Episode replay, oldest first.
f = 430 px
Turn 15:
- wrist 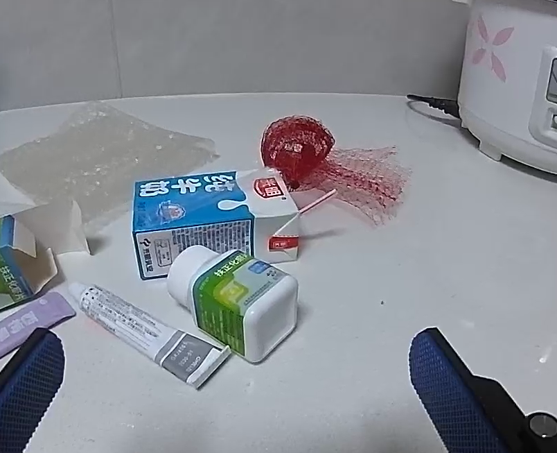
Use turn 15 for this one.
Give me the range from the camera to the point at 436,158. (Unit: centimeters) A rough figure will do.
44
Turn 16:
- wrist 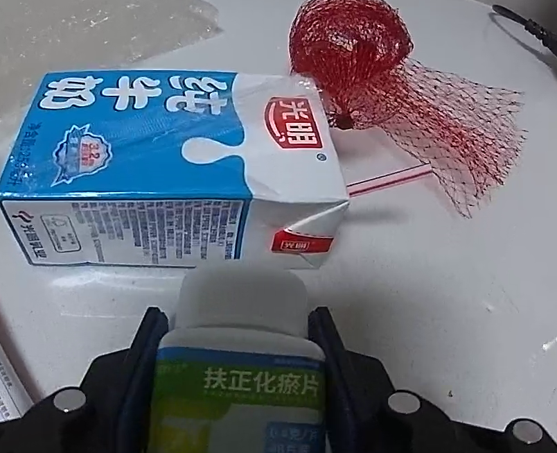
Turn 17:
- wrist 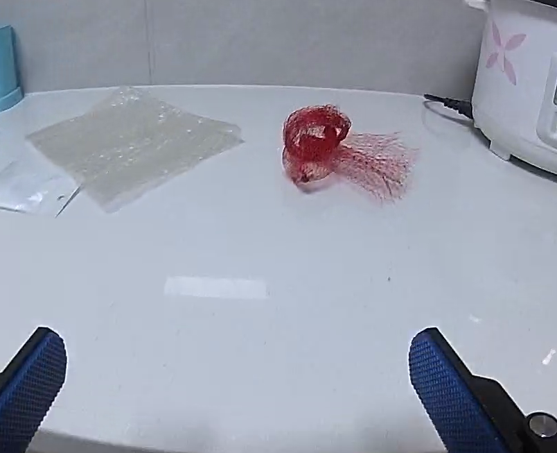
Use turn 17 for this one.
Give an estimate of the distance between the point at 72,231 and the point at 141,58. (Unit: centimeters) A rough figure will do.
38
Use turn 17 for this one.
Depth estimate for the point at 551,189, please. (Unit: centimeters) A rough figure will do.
41
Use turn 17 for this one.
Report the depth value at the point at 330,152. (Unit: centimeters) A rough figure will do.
39
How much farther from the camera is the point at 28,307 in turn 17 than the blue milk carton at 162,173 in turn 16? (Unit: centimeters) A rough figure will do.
12
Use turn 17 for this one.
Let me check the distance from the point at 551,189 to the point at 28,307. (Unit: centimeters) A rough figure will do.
51
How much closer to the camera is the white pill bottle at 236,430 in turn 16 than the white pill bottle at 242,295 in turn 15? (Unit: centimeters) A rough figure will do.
13
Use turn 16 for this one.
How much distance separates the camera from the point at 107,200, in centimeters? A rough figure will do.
11
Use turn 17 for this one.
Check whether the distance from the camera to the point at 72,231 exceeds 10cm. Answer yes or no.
yes
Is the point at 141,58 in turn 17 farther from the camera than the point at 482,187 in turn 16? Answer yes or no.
yes
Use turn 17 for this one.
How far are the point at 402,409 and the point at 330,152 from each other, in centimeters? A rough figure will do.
25
